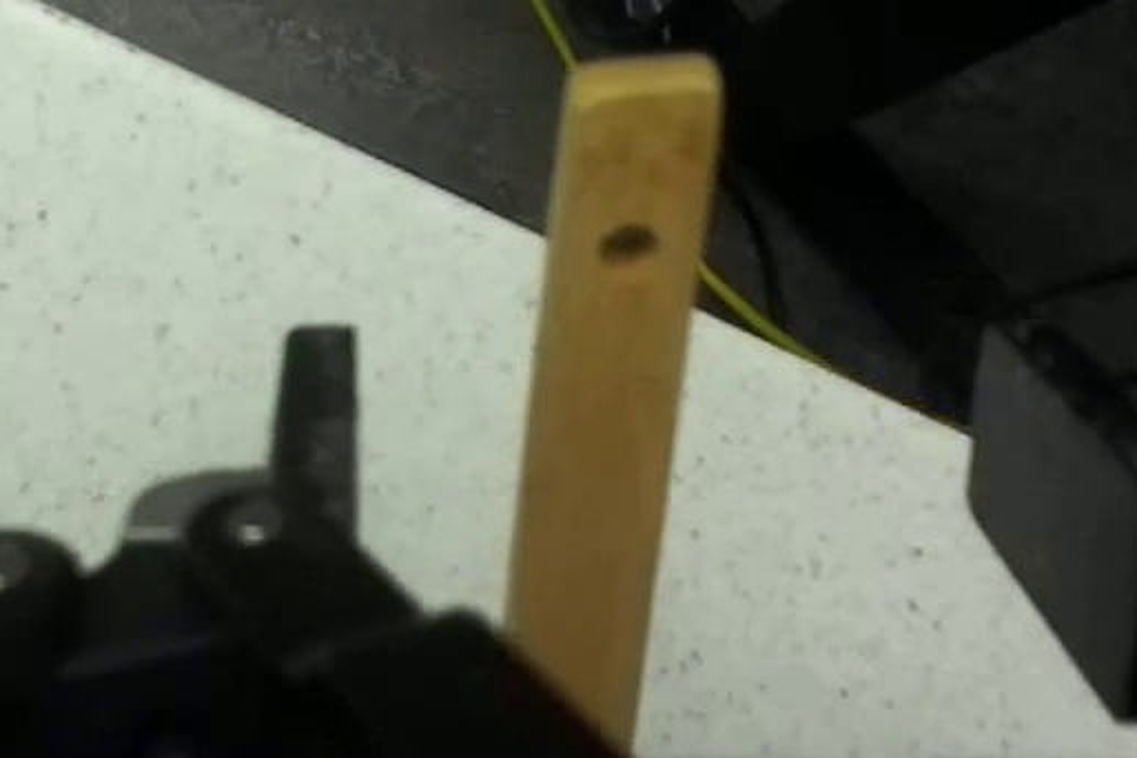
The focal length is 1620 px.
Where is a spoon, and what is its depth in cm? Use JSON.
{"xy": [610, 404], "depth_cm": 13.5}
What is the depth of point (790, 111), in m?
0.988
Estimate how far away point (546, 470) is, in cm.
13.9
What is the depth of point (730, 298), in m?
1.095
